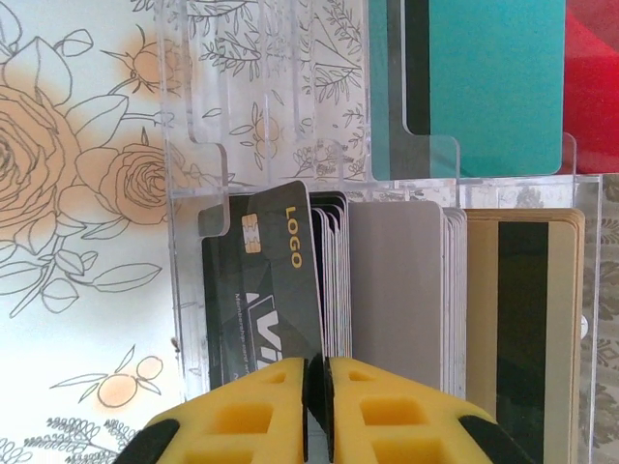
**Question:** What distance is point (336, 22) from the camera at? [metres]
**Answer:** 0.174 metres

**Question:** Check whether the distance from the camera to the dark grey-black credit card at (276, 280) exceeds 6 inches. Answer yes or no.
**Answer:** no

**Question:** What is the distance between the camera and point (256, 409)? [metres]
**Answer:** 0.071 metres

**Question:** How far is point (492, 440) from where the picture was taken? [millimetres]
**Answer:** 57 millimetres

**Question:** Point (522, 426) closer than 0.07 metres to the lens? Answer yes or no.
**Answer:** no

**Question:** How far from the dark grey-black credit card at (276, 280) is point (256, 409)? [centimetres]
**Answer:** 3.6 centimetres

